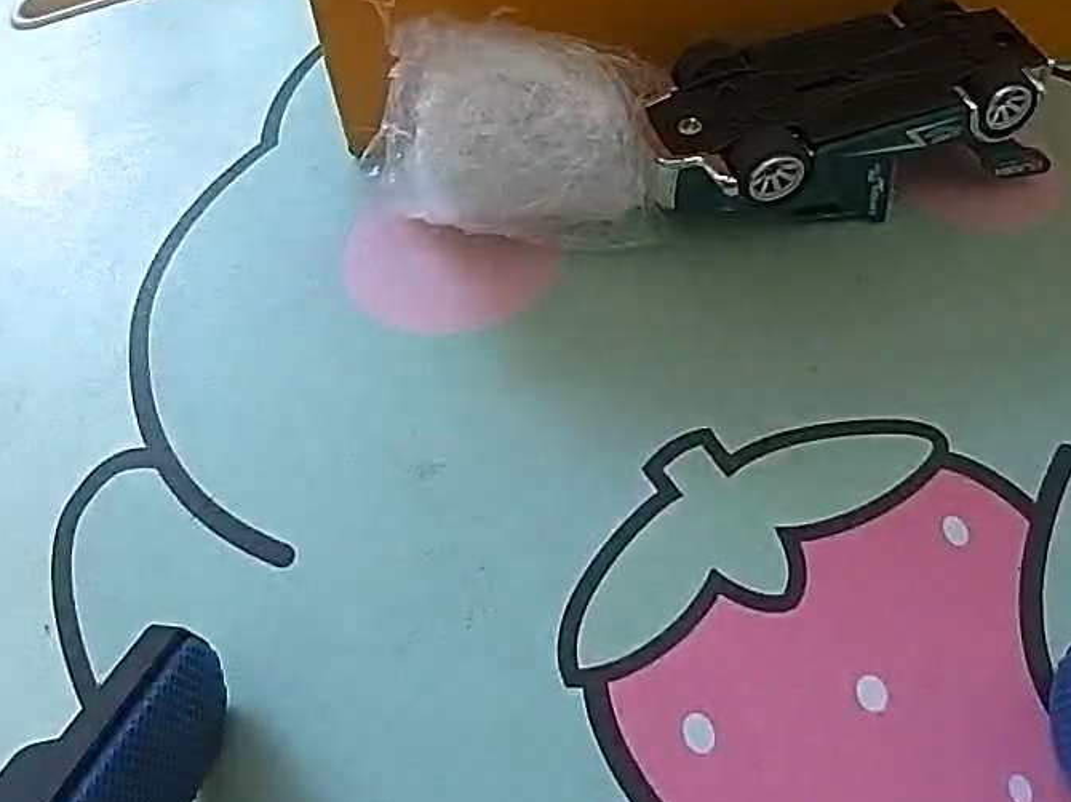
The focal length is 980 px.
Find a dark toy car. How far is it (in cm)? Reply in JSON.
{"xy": [801, 122], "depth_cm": 14.1}
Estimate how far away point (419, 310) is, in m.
0.149
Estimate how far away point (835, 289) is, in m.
0.151
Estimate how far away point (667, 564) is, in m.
0.124
